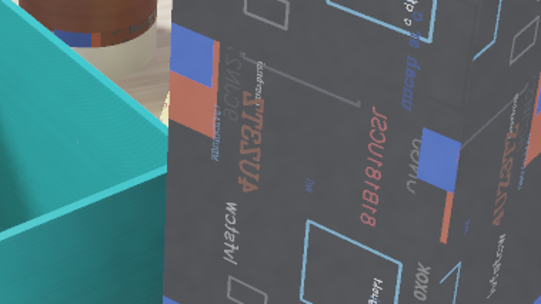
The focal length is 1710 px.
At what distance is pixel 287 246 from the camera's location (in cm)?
33.5

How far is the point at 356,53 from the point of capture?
0.990 ft

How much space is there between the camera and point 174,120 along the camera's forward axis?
337mm

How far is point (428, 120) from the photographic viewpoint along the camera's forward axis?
299 millimetres

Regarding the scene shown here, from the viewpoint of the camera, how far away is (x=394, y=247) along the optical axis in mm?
318

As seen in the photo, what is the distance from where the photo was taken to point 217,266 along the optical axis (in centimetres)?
34.9

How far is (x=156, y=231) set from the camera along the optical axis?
1.430 feet

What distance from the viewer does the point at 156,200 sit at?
430 millimetres
